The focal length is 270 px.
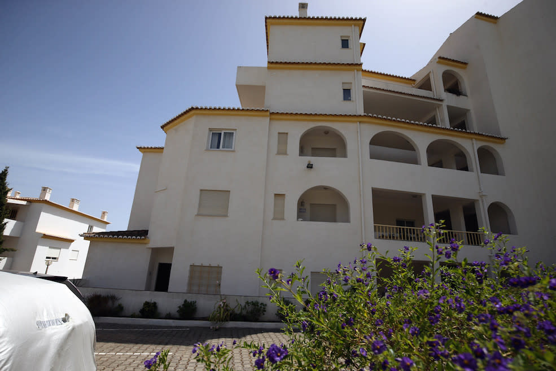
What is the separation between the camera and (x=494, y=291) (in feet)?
10.6

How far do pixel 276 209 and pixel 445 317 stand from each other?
10770mm

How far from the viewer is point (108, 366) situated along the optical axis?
5.93m

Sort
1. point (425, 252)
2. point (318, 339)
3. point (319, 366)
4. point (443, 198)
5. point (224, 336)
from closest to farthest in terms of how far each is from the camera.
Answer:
point (319, 366), point (318, 339), point (224, 336), point (425, 252), point (443, 198)

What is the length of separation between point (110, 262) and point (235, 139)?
903cm

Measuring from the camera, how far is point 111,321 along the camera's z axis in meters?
10.7

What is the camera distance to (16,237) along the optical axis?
23.5m

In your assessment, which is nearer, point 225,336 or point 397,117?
point 225,336

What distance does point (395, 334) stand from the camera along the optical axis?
2.80 m

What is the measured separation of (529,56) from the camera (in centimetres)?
1659

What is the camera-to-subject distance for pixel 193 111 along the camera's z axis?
575 inches

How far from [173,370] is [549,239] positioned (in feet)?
61.1

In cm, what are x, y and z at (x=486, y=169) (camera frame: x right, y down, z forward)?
(1301, -99, 1661)

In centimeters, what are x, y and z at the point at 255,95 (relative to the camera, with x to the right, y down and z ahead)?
(-153, -628, 1850)

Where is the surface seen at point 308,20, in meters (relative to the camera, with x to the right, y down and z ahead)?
(2.01, -10.85, 17.52)

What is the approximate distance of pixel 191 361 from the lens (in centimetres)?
637

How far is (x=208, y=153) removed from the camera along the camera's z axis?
554 inches

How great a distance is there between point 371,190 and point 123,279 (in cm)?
1332

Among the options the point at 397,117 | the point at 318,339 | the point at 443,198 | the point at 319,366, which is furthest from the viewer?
the point at 397,117

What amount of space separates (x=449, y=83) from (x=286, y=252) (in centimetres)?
1817

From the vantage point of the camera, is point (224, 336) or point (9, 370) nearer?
point (9, 370)

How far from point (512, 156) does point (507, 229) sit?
14.1 feet

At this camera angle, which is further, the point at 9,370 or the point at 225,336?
the point at 225,336
